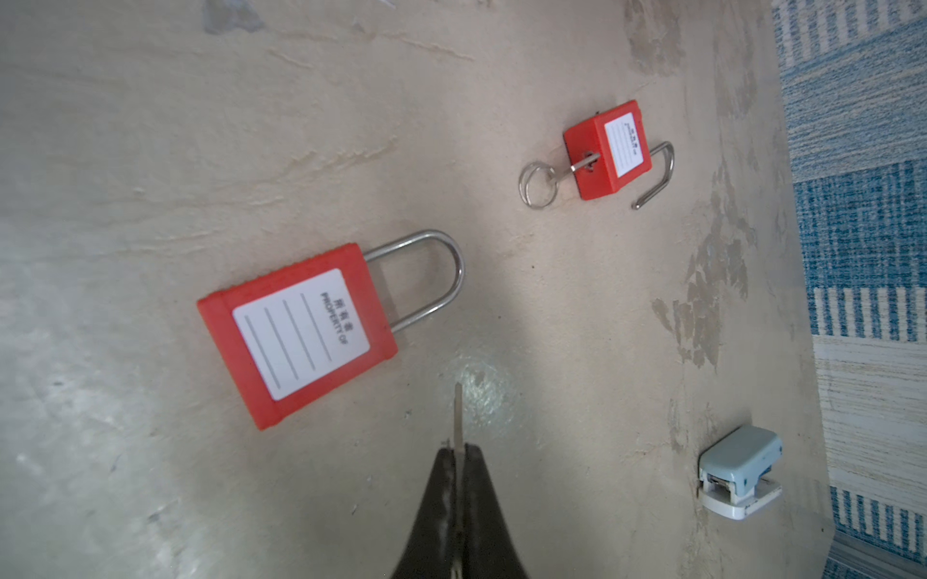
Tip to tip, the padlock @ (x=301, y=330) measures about 9.0 cm.
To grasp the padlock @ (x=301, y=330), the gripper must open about 3.7 cm.
